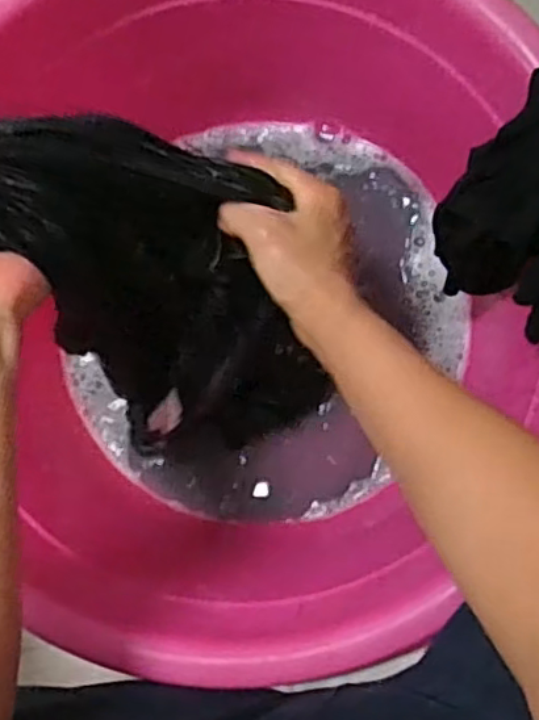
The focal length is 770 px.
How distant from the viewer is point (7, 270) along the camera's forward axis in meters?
0.401

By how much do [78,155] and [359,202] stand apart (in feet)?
0.943

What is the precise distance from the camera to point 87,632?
0.455m

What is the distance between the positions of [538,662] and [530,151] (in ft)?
0.940

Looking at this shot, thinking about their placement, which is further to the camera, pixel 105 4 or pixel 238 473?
pixel 238 473

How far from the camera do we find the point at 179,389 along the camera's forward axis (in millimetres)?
563

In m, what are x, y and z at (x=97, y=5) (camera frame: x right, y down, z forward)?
(-0.111, -0.231, 0.515)

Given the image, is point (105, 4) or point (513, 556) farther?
point (105, 4)

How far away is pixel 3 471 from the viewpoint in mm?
366

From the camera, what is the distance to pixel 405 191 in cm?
64.4

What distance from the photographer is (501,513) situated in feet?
1.107

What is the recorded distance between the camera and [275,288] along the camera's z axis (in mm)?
435

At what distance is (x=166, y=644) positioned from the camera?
17.96 inches

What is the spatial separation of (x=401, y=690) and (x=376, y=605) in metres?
0.077

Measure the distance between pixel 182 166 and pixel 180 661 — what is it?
28.6 cm

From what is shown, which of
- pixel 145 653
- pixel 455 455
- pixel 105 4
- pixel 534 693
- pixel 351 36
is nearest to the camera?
pixel 534 693

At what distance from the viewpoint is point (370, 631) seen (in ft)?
1.449

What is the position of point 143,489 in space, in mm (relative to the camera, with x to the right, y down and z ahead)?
(-104, 108, 648)

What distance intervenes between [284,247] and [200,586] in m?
0.224

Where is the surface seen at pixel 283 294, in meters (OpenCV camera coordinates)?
(0.008, -0.036, 0.432)

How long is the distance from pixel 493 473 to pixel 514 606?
2.29 inches

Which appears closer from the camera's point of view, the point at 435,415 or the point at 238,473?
the point at 435,415

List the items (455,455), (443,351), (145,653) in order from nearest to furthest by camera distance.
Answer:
(455,455) → (145,653) → (443,351)
